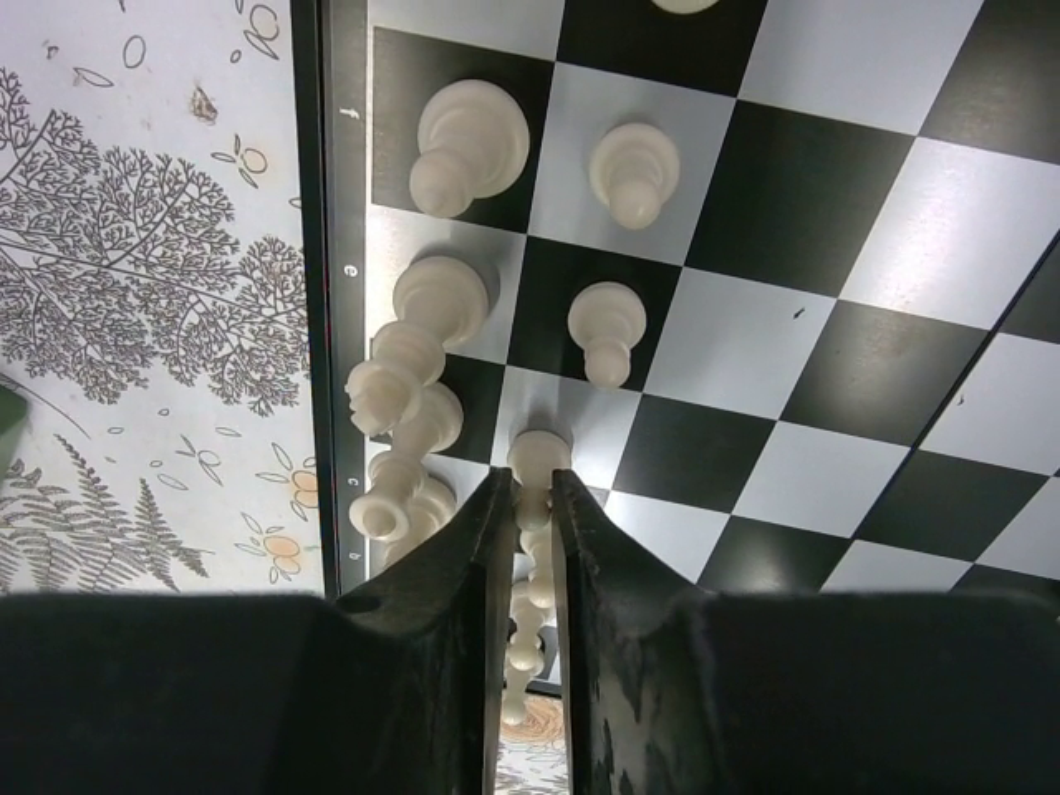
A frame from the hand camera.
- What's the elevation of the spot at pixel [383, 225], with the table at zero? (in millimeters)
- 17 mm.
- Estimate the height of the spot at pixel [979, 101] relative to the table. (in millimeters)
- 17 mm.
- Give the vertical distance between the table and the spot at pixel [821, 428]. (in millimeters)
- 17 mm.
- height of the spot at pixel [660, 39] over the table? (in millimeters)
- 17 mm.
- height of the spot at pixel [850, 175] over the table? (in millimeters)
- 17 mm.
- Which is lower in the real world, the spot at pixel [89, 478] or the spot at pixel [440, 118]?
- The spot at pixel [89, 478].
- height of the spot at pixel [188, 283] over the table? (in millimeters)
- 0 mm.
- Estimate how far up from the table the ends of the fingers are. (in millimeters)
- 32 mm.
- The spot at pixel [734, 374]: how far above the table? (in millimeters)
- 17 mm.
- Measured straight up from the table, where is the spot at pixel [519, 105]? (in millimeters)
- 17 mm.
